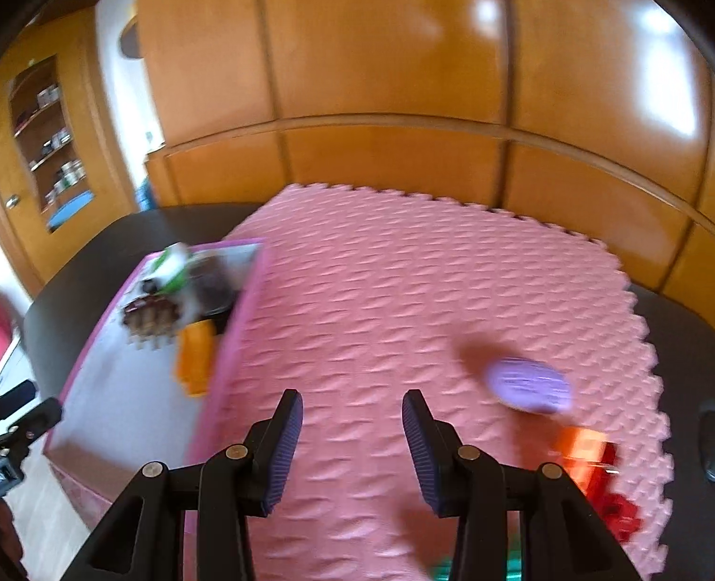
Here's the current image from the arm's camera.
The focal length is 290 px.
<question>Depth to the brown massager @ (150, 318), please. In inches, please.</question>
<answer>8.4 inches</answer>
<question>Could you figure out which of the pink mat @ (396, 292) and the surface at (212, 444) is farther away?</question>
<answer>the pink mat @ (396, 292)</answer>
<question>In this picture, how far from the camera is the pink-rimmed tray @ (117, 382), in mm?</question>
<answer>207 millimeters</answer>
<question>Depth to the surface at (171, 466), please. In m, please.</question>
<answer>0.153 meters</answer>
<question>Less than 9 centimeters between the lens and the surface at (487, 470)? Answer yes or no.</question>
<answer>yes</answer>
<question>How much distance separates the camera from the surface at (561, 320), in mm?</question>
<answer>244 millimeters</answer>
